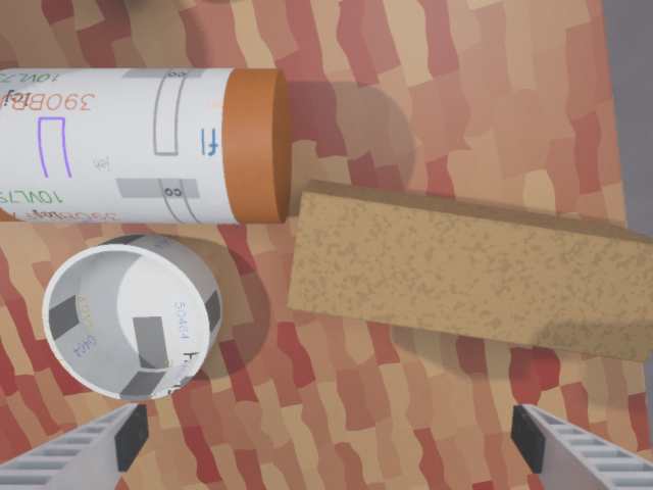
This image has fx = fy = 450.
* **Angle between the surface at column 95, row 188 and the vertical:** 65°
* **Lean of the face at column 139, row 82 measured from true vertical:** 38°
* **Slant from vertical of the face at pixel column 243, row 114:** 65°
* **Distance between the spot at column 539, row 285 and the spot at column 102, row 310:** 0.18 metres
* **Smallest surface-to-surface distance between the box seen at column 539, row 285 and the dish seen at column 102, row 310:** 0.04 metres
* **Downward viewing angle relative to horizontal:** 76°
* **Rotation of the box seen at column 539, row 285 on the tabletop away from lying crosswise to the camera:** 8°
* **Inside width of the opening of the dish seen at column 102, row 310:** 0.06 metres
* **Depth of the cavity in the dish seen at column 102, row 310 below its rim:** 0.02 metres
